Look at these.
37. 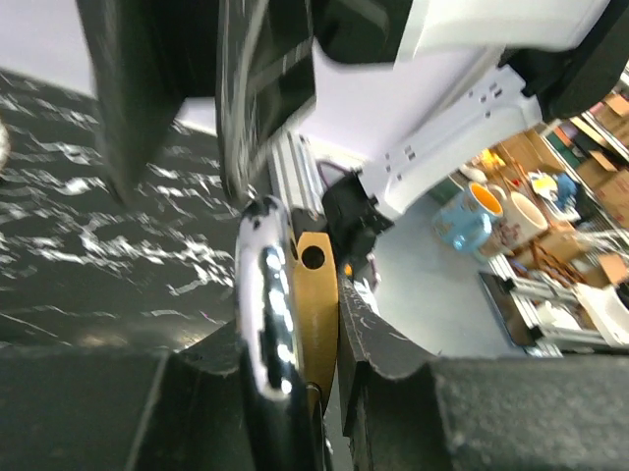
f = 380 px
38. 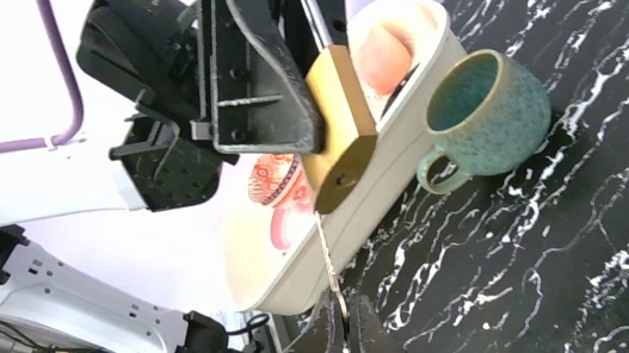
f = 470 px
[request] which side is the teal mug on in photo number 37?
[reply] right
